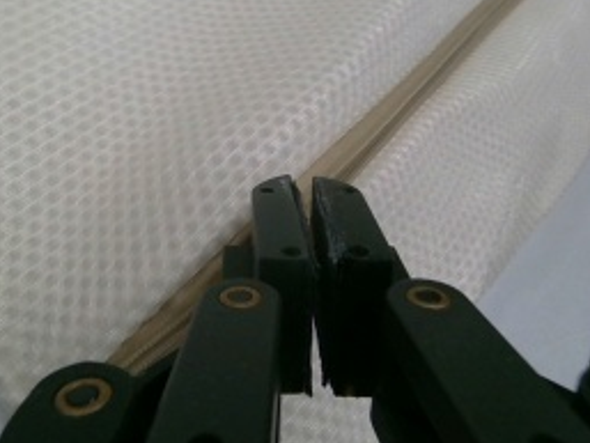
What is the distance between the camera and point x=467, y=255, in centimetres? About 18.3 cm
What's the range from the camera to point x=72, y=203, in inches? About 4.4 in
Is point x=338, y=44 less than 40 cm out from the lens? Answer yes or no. Yes
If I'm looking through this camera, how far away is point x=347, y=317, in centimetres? About 8.4 cm
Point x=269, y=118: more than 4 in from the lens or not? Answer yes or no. Yes
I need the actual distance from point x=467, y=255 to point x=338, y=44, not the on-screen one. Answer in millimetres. About 87 mm
